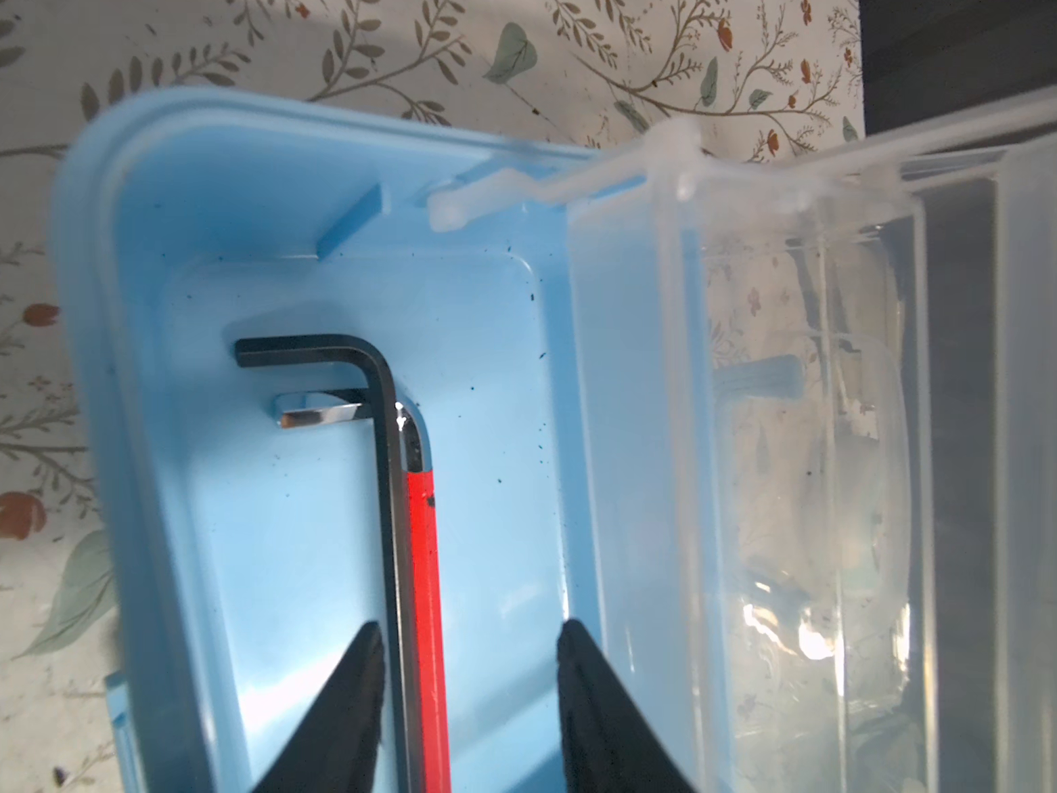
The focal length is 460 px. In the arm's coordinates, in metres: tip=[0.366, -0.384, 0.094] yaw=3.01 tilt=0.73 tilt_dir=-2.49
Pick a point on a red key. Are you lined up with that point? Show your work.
Red key: pixel (425, 542)
Spot straight below the gripper: (350, 553)
Error right in the picture ~ 0.025 m
Error up in the picture ~ 0.000 m
Picture right, in the arm's axes = (cos(yaw), sin(yaw)) = (cos(3.01), sin(3.01)) = (-0.991, 0.131)
Picture up, in the arm's axes = (-sin(yaw), cos(yaw)) = (-0.131, -0.991)
Move = error right * picture right + error up * picture up = 0.025 * (-0.991, 0.131) + 0.000 * (-0.131, -0.991) = (-0.025, 0.003) m
New position = tip + move = (0.366, -0.384) + (-0.025, 0.003) = (0.341, -0.381) m
Length of the move = sqrt((-0.025)**2 + 0.003**2) = 0.025 m
Lined up (within 0.02 m)? 0.025 >= 0.02, so no
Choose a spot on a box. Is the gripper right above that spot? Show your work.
Box: pixel (276, 542)
Spot straight below the gripper: (350, 553)
Error right in the picture ~ -0.024 m
Error up in the picture ~ 0.007 m
Picture right, in the arm's axes = (cos(yaw), sin(yaw)) = (cos(3.01), sin(3.01)) = (-0.991, 0.131)
Picture up, in the arm's axes = (-sin(yaw), cos(yaw)) = (-0.131, -0.991)
Move = error right * picture right + error up * picture up = -0.024 * (-0.991, 0.131) + 0.007 * (-0.131, -0.991) = (0.023, -0.010) m
New position = tip + move = (0.366, -0.384) + (0.023, -0.010) = (0.389, -0.394) m
Length of the move = sqrt(0.023**2 + (-0.010)**2) = 0.025 m
Lined up (within 0.02 m)? 0.025 >= 0.02, so no
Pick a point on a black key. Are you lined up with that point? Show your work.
Black key: pixel (310, 351)
Spot straight below the gripper: (350, 553)
Error right in the picture ~ -0.016 m
Error up in the picture ~ 0.061 m
Picture right, in the arm's axes = (cos(yaw), sin(yaw)) = (cos(3.01), sin(3.01)) = (-0.991, 0.131)
Picture up, in the arm's axes = (-sin(yaw), cos(yaw)) = (-0.131, -0.991)
Move = error right * picture right + error up * picture up = -0.016 * (-0.991, 0.131) + 0.061 * (-0.131, -0.991) = (0.008, -0.063) m
New position = tip + move = (0.366, -0.384) + (0.008, -0.063) = (0.374, -0.447) m
Length of the move = sqrt(0.008**2 + (-0.063)**2) = 0.064 m
Lined up (within 0.02 m)? 0.064 >= 0.02, so no
